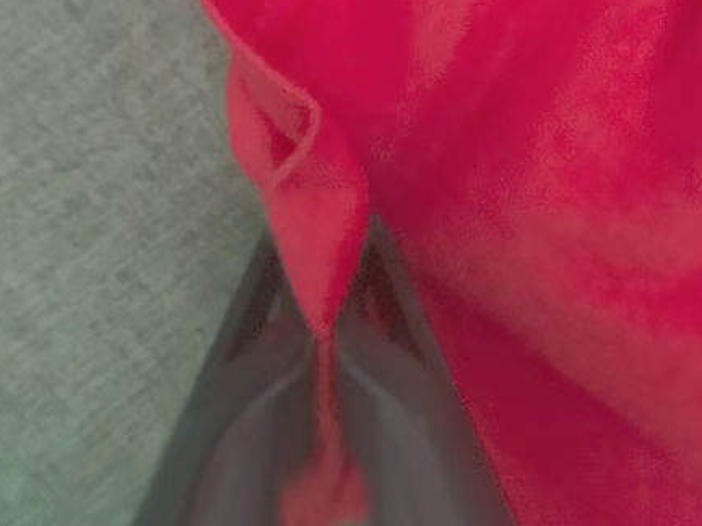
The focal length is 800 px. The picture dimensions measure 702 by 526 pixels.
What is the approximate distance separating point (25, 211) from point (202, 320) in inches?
0.88

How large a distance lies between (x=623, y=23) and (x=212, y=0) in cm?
4.8

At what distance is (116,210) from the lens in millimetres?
87

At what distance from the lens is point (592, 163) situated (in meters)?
0.094

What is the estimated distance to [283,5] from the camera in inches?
3.44

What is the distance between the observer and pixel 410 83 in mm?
91

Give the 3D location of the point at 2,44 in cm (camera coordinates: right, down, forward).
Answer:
(-3.7, -2.3, 8.3)

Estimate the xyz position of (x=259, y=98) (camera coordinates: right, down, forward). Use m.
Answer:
(-0.010, -0.018, 0.086)

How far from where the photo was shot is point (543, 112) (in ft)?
0.305

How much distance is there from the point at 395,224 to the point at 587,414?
35mm

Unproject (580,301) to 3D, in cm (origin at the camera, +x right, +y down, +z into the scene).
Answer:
(2.7, 0.4, 9.6)

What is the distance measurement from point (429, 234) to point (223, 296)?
0.025 meters

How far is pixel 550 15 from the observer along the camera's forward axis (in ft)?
0.300

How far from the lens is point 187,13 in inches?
3.34

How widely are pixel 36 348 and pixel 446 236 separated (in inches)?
1.86

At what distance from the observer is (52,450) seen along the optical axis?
0.091 m

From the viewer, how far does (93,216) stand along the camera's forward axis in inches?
3.42
